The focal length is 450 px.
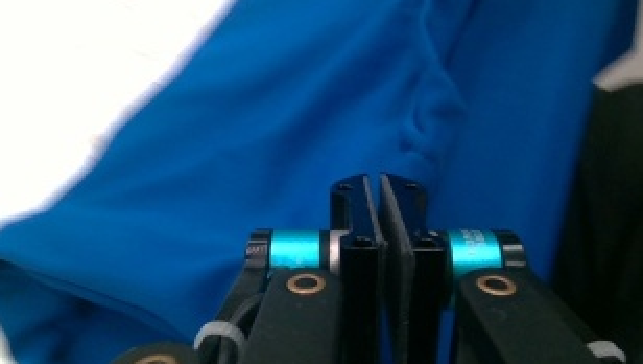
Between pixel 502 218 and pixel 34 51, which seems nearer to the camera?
pixel 502 218

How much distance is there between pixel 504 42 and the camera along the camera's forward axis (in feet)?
0.627

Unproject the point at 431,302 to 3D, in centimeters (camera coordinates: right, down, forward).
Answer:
(2.0, 2.2, 8.1)

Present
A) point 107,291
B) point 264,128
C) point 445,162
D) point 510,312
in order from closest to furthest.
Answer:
point 510,312 < point 107,291 < point 445,162 < point 264,128

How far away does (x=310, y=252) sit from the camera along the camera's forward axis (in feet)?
0.292

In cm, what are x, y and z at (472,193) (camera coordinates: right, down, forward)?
(5.3, 0.4, 15.7)

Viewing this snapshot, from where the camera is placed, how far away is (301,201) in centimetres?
16.7

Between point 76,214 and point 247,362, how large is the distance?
12.8cm

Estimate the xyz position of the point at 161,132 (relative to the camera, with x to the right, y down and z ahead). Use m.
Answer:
(-0.065, -0.020, 0.188)

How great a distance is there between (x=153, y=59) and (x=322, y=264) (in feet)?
0.610

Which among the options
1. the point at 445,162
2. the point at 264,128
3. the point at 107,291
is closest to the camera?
the point at 107,291

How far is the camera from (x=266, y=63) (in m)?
0.203

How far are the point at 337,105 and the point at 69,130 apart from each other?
0.128 meters

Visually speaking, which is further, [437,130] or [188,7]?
[188,7]

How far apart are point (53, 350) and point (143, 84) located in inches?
5.05

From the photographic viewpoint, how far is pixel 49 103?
0.232 metres

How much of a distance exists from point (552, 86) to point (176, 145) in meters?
0.148

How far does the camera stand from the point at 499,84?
0.179m

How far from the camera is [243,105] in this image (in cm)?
19.3

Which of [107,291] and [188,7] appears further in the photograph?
[188,7]

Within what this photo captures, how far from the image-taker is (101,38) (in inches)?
10.01

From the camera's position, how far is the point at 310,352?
0.194 ft

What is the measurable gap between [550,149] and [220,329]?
13.9 cm
